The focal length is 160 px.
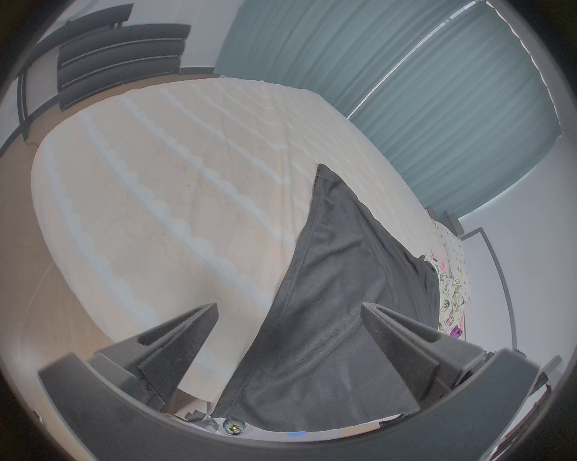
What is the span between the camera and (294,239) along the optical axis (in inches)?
7.80

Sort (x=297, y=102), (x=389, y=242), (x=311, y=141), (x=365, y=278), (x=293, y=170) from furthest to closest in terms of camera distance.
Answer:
1. (x=297, y=102)
2. (x=311, y=141)
3. (x=389, y=242)
4. (x=293, y=170)
5. (x=365, y=278)

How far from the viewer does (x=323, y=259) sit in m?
0.202

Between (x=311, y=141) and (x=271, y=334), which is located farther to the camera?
(x=311, y=141)

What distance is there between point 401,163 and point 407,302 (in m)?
1.538

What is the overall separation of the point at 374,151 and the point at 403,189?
1.014ft

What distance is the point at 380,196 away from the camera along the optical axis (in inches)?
18.47

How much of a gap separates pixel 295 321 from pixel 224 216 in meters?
0.133

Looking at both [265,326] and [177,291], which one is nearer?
[177,291]

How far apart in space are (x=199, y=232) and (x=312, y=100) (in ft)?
3.053

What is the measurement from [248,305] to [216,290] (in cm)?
3.3

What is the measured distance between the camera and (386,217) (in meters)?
0.418

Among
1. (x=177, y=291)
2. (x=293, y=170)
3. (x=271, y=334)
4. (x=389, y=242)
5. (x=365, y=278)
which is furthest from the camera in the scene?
(x=389, y=242)

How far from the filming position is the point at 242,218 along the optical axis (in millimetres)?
174

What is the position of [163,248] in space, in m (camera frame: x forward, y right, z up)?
(0.117, -0.111, -0.015)

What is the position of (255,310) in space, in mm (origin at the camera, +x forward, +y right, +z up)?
(139, -30, -76)

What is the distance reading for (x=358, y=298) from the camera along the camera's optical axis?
0.669 ft

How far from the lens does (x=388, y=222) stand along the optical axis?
0.405 m

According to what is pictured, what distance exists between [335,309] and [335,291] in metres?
0.023

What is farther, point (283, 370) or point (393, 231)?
point (393, 231)

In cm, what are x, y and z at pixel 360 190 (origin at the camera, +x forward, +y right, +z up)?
(39.1, 19.7, 11.0)

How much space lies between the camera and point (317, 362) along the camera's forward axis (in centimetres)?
13.5

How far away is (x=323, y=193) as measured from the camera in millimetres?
266
